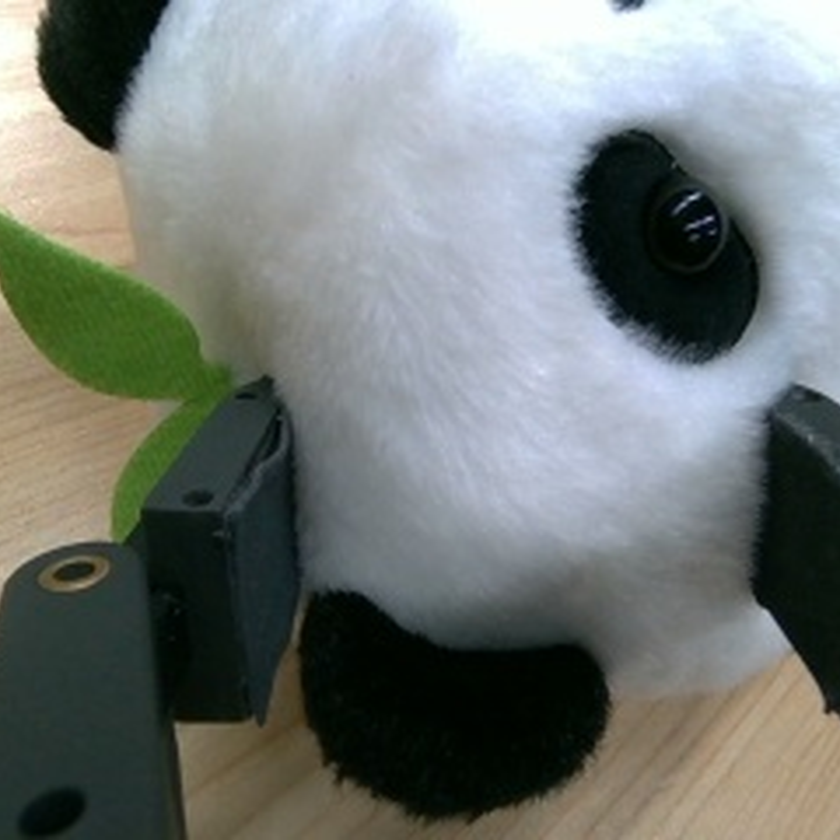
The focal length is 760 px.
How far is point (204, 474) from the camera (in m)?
0.07
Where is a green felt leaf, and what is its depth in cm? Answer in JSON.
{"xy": [103, 323], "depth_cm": 10.2}
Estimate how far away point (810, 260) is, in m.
0.08
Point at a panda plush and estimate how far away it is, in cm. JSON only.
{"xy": [551, 222], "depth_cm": 7.6}
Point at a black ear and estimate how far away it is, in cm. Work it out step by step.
Position in the image: (460, 729)
Edges: (306, 687), (589, 754)
Size in the image = sqrt((589 - 306)^2 + (754 - 687)^2) = 291 px
Actual size ≈ 3.1 cm
Depth = focal length * actual size / size in the image = 760 * 3.1 / 291 = 8.1 cm
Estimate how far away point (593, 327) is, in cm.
7.3
